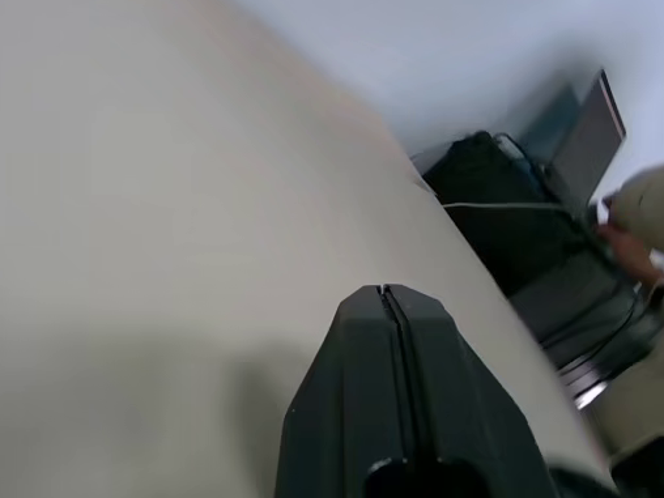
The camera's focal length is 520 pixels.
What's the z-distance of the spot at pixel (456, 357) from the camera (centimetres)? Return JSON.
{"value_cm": 6.9}

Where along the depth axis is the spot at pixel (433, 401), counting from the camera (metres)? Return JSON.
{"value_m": 0.062}

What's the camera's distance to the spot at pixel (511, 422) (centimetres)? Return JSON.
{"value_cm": 6.4}

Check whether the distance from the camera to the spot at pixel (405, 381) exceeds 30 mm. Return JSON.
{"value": true}

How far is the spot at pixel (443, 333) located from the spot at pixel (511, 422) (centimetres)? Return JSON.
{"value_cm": 1.5}

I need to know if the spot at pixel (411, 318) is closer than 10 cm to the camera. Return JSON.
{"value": true}

